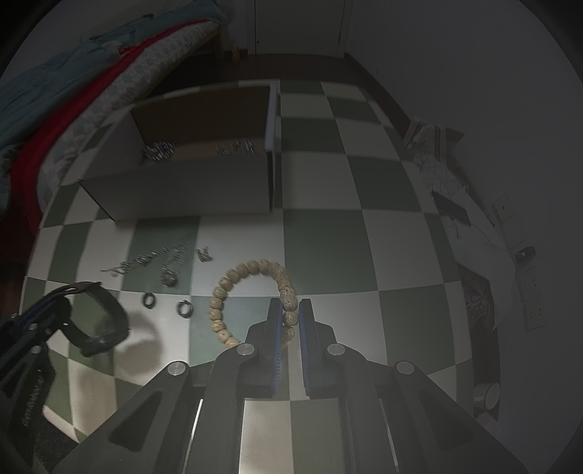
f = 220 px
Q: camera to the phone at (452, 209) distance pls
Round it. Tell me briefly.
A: Relative to the camera, the phone at (452, 209) sits at a depth of 50cm.
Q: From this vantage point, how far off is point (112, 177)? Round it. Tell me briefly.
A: Point (112, 177) sits 13cm from the camera.
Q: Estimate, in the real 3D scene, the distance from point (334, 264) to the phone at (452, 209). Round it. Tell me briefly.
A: The direct distance between point (334, 264) and the phone at (452, 209) works out to 55cm.
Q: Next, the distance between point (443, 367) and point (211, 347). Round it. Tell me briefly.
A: The distance of point (443, 367) from point (211, 347) is about 19cm.
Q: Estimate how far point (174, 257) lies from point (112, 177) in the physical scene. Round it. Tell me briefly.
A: The distance of point (112, 177) from point (174, 257) is about 9cm.
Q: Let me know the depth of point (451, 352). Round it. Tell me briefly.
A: Point (451, 352) appears at a camera distance of 14cm.
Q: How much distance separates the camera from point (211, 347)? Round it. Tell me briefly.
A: The camera is separated from point (211, 347) by 14cm.
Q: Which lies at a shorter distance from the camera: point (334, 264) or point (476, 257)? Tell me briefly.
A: For point (334, 264) versus point (476, 257), closer to the camera is point (334, 264).
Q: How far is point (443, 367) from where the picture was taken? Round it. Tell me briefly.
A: In this image, the depth of point (443, 367) is roughly 14cm.
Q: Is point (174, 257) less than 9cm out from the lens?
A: No.
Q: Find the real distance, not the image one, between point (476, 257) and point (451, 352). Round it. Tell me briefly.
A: The distance separating point (476, 257) and point (451, 352) is roughly 39cm.
